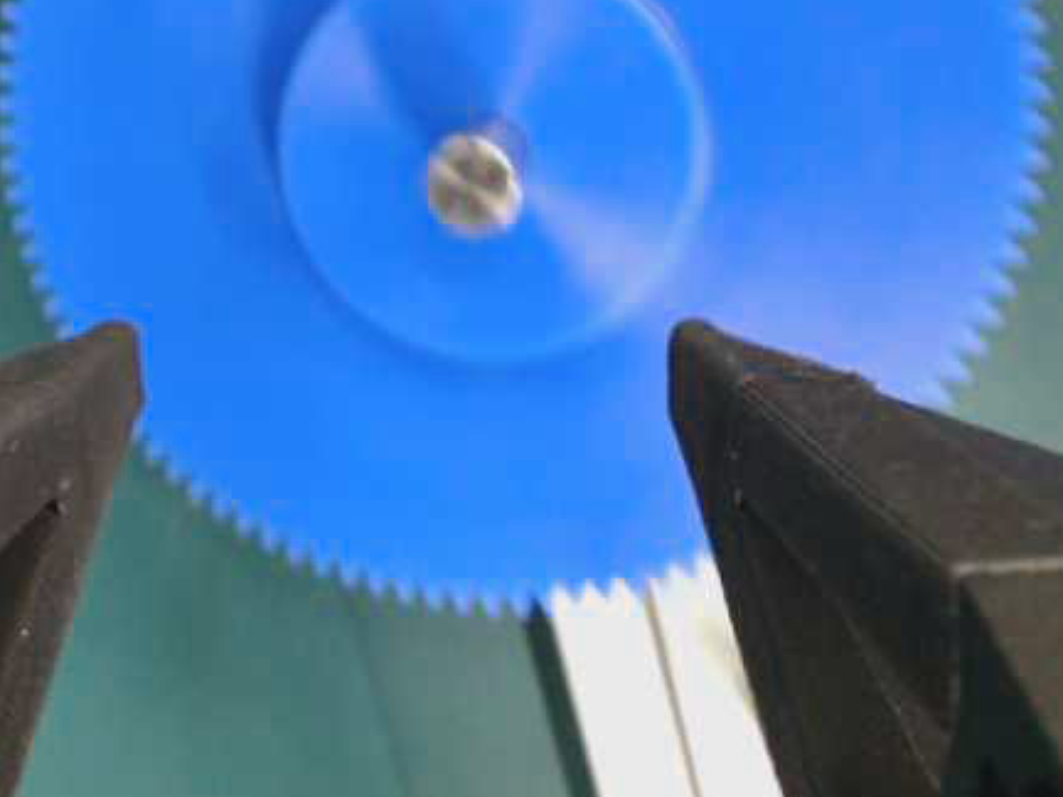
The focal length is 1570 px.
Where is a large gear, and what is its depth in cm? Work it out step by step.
Location: (458, 50)
Edge pixels: (6, 157), (1039, 157)
Size in the image = 1039 - 6 = 1033 px
True size ≈ 15.4 cm
Depth = focal length * true size / size in the image = 1570 * 15.4 / 1033 = 23.4 cm
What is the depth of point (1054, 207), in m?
0.274
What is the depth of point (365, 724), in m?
0.327
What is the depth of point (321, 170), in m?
0.228
